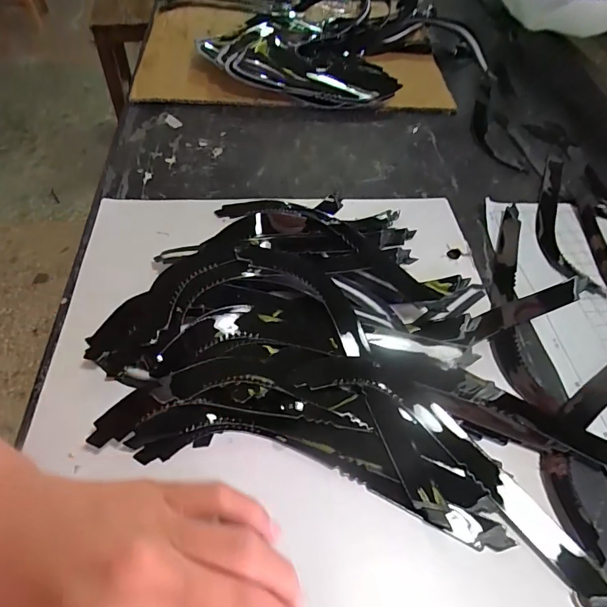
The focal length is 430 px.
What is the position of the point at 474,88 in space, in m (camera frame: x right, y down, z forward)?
(0.221, -0.277, 0.545)

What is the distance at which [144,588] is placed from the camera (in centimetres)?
14.8

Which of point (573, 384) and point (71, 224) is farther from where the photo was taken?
point (71, 224)

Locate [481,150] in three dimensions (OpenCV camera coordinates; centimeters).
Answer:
(19.5, -16.8, 46.5)

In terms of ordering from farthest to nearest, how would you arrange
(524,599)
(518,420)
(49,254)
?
(49,254) > (518,420) > (524,599)

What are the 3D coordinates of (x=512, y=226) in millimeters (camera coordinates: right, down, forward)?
(192, -71, 390)

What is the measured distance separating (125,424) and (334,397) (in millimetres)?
125

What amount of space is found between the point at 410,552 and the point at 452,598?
0.027m

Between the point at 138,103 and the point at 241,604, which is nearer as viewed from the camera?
the point at 241,604

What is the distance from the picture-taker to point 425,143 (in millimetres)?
464

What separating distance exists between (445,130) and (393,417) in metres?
0.361

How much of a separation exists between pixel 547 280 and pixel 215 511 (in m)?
0.313

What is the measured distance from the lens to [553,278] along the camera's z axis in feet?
1.163

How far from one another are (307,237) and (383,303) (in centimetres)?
7.7

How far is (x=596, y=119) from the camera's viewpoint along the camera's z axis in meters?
0.486

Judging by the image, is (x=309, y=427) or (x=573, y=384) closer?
(x=309, y=427)

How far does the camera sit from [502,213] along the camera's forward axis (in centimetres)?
39.9

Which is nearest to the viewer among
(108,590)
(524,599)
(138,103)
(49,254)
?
(108,590)

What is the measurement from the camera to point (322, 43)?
0.550 meters

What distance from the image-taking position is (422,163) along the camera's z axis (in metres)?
0.440

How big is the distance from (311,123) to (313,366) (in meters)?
0.314

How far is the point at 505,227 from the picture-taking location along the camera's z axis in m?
0.390

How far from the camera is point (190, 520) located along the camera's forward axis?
0.574 ft
